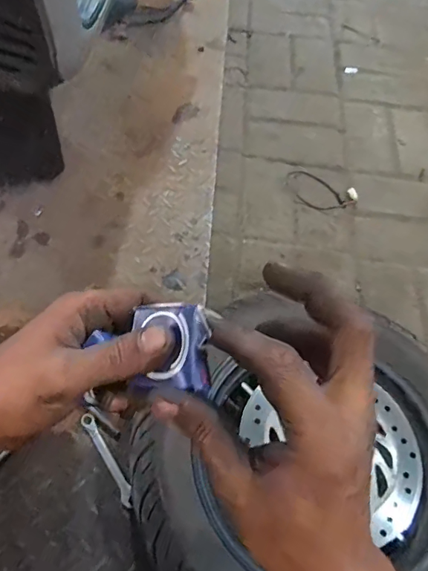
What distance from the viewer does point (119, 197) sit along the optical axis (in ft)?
2.711

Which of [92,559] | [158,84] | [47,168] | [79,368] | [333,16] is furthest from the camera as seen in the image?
[333,16]

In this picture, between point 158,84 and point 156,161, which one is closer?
point 156,161

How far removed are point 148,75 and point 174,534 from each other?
2.947ft

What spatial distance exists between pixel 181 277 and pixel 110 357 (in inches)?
22.06

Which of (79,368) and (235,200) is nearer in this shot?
(79,368)

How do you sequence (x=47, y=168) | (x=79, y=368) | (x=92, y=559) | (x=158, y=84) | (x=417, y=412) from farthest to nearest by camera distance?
(x=158, y=84), (x=47, y=168), (x=417, y=412), (x=92, y=559), (x=79, y=368)

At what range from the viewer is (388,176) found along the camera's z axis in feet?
3.059

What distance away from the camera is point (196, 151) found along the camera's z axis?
909mm

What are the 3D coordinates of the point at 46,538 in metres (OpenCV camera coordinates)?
(-0.213, 0.321, 0.560)

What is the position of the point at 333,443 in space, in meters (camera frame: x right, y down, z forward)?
(0.049, 0.066, 0.196)

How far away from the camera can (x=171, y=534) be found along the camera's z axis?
0.489 m

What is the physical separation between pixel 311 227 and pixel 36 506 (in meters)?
0.641

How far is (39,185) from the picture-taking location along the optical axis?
0.807 meters

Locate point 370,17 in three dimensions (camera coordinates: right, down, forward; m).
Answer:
(0.400, -0.695, 1.215)

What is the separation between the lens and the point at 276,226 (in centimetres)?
86.0

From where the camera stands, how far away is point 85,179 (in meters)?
0.831

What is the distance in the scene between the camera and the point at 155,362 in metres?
0.224

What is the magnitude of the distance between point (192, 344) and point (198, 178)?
695 mm

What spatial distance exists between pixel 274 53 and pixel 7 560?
44.08 inches

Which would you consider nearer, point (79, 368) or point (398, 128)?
point (79, 368)

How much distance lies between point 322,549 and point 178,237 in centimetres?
64.6

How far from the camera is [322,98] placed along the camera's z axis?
1.035 meters
